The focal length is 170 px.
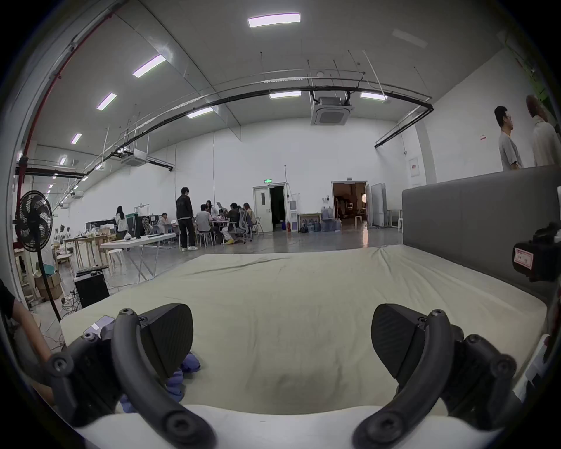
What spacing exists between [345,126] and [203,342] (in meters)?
8.382

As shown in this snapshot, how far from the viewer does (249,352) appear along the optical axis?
14.04 inches

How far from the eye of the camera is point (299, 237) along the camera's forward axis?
5423mm

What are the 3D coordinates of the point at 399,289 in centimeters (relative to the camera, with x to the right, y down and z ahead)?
(51.6, 27.9, 57.0)

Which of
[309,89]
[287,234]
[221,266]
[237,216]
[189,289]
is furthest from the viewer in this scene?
[287,234]

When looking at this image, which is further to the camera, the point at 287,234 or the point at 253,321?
the point at 287,234

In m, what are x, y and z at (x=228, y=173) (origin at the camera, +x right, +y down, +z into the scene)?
(-2.372, -2.361, 7.150)

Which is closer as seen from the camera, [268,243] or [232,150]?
[268,243]

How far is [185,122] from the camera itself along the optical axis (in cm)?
566.3

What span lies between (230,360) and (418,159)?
8518 millimetres

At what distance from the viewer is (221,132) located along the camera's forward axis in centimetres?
697.6

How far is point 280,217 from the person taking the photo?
24.919ft

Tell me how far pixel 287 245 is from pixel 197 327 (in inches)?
158.64

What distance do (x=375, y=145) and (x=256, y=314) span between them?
322.85 inches

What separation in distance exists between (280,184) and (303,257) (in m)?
6.062

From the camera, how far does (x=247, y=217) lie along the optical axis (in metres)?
5.175

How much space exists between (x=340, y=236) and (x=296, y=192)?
9.557ft

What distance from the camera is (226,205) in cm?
730.8

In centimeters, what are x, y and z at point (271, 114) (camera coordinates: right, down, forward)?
(-39.8, -480.2, 617.6)

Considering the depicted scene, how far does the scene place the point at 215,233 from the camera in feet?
16.624

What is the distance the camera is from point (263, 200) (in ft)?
23.494

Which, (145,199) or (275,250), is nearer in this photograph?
(275,250)

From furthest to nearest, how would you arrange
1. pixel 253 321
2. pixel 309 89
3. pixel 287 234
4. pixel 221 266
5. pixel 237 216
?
pixel 287 234 → pixel 237 216 → pixel 309 89 → pixel 221 266 → pixel 253 321
